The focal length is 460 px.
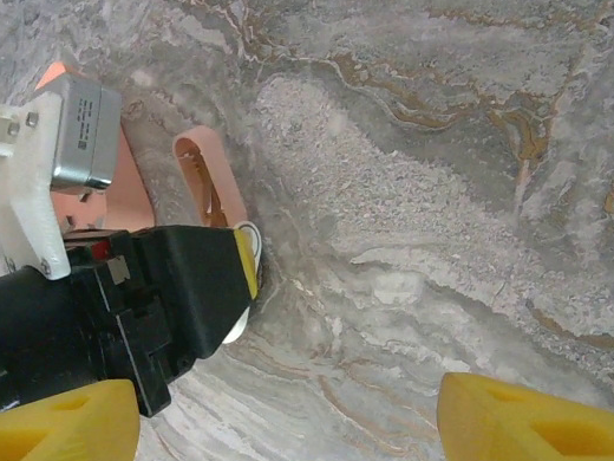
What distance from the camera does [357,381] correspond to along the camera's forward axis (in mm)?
222

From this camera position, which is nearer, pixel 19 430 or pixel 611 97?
pixel 19 430

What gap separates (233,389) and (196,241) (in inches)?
4.44

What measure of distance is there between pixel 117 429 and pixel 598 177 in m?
0.180

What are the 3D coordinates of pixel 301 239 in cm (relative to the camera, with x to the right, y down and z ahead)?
(-0.3, 0.5, 25.2)

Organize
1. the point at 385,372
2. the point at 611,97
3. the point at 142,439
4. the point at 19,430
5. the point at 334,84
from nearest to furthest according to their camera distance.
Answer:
the point at 19,430 → the point at 611,97 → the point at 385,372 → the point at 334,84 → the point at 142,439

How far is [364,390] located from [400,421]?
2.1 cm

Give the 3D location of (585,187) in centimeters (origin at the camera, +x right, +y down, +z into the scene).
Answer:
(10.5, -1.6, 17.8)

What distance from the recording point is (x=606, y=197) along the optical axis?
0.572ft

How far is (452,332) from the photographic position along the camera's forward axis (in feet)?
0.655

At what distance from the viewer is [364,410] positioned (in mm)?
218

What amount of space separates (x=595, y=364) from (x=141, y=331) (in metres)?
0.163

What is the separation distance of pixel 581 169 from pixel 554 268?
0.039 m

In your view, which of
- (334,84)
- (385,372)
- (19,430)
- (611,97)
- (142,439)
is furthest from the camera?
(142,439)

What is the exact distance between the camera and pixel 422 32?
0.743 feet

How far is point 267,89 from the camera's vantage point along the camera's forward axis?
0.282m

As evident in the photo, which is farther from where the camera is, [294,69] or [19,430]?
[294,69]

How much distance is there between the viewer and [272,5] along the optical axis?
0.289 meters

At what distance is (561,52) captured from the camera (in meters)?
0.190

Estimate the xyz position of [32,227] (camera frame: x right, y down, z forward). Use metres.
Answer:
(-0.101, -0.001, 0.163)

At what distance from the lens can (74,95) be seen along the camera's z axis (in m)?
0.169

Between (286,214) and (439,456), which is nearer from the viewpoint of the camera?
(439,456)
